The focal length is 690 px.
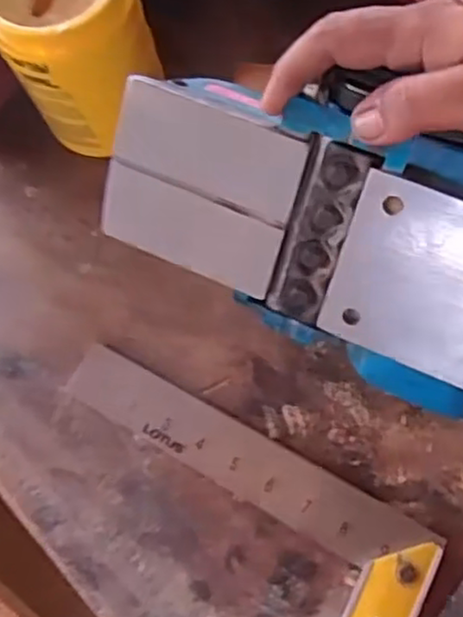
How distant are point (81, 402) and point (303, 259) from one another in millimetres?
192

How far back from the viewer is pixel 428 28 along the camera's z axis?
283mm

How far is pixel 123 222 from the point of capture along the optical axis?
0.397 meters

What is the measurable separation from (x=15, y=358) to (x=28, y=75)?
0.624 feet

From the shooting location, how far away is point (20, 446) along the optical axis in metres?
0.471

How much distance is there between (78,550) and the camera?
0.454m

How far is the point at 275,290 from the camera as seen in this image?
392 millimetres

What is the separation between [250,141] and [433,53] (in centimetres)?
10.3

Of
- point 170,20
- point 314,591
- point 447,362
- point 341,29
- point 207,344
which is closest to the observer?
point 341,29

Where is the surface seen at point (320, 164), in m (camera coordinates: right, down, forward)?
(0.046, -0.074, 0.342)

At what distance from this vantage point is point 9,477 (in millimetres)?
469

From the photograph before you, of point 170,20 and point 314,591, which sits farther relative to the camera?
point 170,20

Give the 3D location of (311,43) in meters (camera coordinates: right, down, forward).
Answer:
(0.037, -0.124, 0.304)

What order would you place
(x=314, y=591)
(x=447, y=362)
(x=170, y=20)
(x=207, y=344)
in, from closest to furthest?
(x=447, y=362)
(x=314, y=591)
(x=207, y=344)
(x=170, y=20)

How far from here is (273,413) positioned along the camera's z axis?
1.507ft

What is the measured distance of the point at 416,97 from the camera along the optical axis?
0.286 metres

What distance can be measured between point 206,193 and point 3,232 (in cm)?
20.9

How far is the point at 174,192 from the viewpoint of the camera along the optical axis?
1.239 feet

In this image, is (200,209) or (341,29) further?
(200,209)

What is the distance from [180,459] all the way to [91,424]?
0.210 ft

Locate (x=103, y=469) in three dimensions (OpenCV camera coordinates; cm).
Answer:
(-8.0, 9.9, 46.4)

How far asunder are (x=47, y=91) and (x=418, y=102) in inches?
10.10

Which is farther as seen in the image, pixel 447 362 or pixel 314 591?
pixel 314 591
